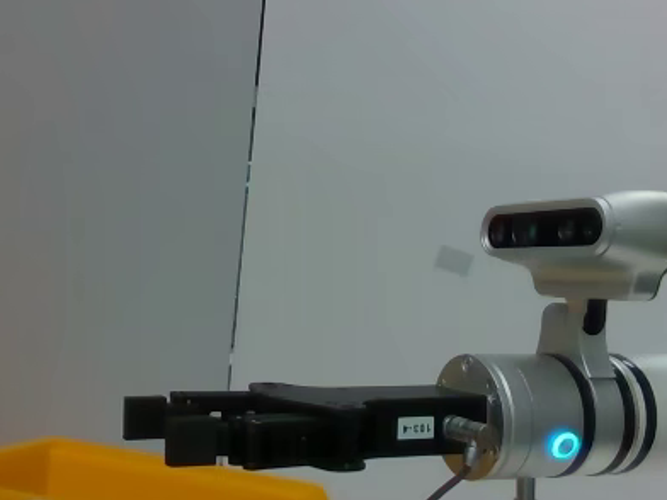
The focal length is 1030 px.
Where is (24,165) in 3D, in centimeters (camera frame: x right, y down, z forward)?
(-19.7, -5.4, 65.5)

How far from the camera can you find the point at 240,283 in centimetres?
95.2

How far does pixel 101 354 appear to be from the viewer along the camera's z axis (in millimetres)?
748

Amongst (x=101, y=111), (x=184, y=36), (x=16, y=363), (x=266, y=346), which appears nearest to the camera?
(x=16, y=363)

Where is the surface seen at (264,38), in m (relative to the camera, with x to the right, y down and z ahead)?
(-0.063, -0.193, 0.958)

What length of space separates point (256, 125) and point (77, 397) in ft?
1.112

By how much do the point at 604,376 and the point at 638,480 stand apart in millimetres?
401

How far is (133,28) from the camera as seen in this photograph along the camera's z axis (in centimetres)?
76.3

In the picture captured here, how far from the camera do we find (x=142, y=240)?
791mm

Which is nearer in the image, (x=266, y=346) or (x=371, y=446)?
(x=371, y=446)

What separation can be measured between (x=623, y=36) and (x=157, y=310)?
17.19 inches

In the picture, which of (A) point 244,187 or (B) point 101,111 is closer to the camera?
(B) point 101,111

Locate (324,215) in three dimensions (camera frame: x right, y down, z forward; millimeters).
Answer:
(-8, -31, 934)

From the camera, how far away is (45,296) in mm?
682

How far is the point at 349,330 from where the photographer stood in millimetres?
922

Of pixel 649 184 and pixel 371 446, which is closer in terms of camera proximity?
pixel 371 446

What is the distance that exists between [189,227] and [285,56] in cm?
19.7

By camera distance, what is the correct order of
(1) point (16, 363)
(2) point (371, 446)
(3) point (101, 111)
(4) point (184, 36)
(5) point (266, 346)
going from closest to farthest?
1. (2) point (371, 446)
2. (1) point (16, 363)
3. (3) point (101, 111)
4. (4) point (184, 36)
5. (5) point (266, 346)

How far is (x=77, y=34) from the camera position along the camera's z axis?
0.701 metres

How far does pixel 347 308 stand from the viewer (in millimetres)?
924

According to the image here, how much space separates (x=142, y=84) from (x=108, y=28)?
0.057 m

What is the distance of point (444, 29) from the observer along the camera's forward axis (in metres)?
0.914

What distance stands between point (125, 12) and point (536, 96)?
350 mm
